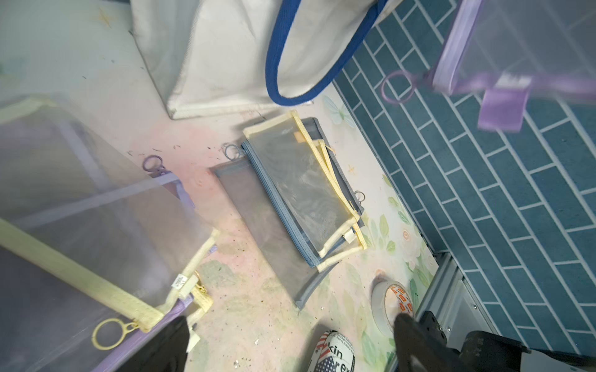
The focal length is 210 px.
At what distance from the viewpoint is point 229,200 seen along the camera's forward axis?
31.3 centimetres

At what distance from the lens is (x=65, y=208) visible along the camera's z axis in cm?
21.7

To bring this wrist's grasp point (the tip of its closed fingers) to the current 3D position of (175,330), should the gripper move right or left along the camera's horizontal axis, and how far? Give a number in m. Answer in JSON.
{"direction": "left", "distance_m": 0.046}

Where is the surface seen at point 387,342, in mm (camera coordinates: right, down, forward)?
(174, 242, 377)

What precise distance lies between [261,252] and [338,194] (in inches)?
6.99

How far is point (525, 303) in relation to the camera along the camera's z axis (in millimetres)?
522

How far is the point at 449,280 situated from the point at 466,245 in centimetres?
9.9

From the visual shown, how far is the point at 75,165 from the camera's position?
23.5cm

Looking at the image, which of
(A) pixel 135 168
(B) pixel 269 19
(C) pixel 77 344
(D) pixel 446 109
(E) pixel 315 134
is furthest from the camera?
(D) pixel 446 109

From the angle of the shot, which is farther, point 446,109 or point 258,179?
point 446,109

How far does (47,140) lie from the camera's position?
230mm

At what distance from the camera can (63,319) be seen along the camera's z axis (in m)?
0.181

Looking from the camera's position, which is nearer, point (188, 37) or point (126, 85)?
point (188, 37)

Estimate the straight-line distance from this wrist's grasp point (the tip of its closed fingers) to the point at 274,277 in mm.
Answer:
224

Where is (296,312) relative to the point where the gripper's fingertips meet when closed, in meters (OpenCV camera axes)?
(0.008, 0.106, 0.213)

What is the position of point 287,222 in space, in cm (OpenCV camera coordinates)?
(-0.7, 3.6, 33.6)

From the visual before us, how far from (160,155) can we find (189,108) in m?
0.082

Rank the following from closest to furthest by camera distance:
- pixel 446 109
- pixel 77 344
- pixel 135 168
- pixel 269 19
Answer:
pixel 77 344 < pixel 269 19 < pixel 135 168 < pixel 446 109

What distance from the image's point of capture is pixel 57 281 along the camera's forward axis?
19.1 centimetres

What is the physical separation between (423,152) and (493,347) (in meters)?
0.417

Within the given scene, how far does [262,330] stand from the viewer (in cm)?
27.7

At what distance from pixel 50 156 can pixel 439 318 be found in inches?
28.22

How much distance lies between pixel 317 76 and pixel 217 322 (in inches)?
16.30

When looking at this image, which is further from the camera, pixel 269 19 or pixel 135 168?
pixel 135 168

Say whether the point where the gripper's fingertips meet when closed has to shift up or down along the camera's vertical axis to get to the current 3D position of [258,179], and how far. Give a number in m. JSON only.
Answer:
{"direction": "up", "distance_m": 0.082}

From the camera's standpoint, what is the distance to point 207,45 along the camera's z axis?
24.2 centimetres

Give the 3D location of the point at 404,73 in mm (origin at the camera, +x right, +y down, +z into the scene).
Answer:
(287, -300, 528)
